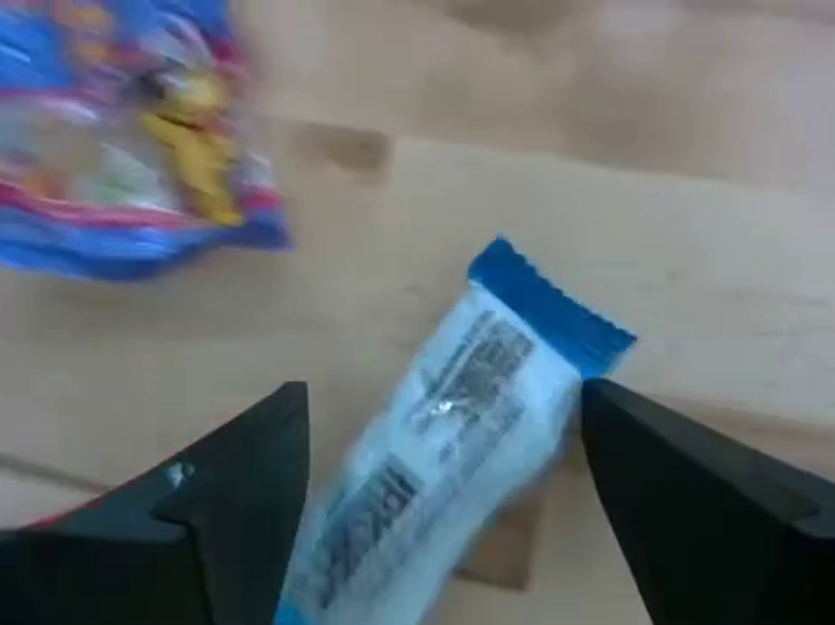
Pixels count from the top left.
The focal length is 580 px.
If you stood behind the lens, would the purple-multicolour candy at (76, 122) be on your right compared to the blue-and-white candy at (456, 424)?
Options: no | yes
no
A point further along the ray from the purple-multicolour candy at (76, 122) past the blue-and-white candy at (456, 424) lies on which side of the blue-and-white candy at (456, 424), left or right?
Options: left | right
right
